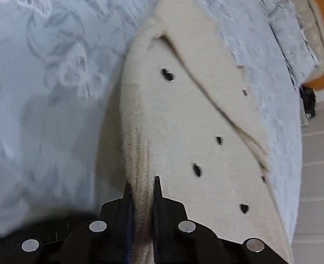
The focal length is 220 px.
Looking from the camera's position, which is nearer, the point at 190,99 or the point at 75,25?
the point at 75,25

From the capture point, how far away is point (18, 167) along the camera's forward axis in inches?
6.84

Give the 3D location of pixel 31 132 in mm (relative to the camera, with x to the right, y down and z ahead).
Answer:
(-126, 1, 187)

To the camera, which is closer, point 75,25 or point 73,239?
point 73,239

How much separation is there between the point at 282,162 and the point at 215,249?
3.116 feet

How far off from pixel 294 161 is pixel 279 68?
550 millimetres

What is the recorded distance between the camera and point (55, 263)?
61 millimetres

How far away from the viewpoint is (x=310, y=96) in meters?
2.12

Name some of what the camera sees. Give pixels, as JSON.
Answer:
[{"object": "cream sweater", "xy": [200, 123]}]

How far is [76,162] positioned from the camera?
0.721ft

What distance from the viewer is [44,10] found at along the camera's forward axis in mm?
203

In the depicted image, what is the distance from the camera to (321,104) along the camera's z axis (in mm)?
2180

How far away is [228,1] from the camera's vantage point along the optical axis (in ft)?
2.29

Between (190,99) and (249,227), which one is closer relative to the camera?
(190,99)

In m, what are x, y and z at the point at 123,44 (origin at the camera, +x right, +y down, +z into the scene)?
(-0.053, -0.121, 0.288)

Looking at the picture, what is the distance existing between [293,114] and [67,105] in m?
1.44

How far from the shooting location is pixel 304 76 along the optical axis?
1496mm

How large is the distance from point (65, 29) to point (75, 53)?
0.03 m
